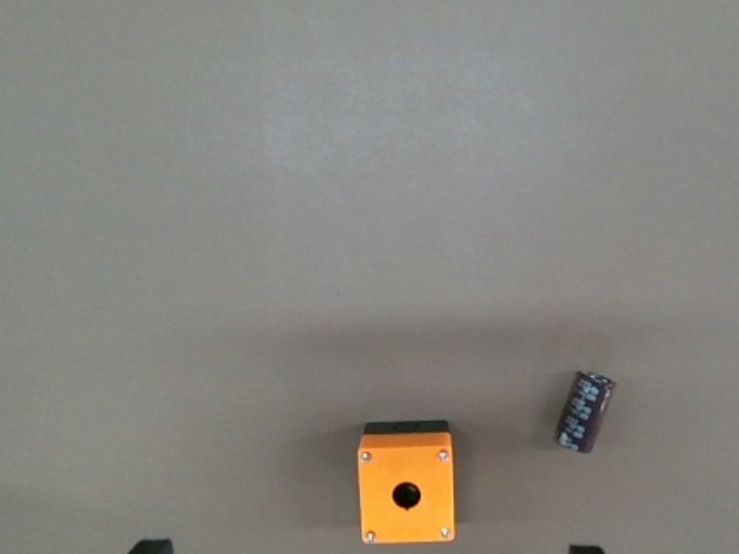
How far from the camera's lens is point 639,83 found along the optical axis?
0.510m

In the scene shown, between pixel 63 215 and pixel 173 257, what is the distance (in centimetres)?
9.4

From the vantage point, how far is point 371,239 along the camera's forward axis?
0.543m

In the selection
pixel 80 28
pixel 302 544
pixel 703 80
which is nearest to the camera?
pixel 703 80

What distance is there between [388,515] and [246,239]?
0.803 feet

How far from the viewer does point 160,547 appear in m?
0.143

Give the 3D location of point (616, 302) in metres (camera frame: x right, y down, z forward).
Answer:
(0.202, 0.020, 0.531)

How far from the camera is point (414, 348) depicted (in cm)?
55.0

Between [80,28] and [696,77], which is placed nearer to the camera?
[696,77]

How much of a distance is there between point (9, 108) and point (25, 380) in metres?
0.221

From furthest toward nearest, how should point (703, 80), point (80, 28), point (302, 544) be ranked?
1. point (302, 544)
2. point (80, 28)
3. point (703, 80)

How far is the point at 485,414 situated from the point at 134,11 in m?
0.422

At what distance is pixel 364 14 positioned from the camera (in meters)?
0.523

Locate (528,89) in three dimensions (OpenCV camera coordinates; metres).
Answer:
(0.124, -0.145, 0.518)

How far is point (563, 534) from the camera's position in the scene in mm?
557

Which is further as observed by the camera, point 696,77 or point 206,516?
point 206,516

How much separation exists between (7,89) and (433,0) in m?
0.339

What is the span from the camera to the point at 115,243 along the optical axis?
1.840 ft

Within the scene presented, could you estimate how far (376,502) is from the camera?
1.653 feet

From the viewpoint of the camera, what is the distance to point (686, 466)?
54.1cm

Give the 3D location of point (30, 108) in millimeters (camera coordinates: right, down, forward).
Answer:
(-265, -132, 554)

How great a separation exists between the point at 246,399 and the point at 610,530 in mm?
333

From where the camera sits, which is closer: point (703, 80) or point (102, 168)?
point (703, 80)
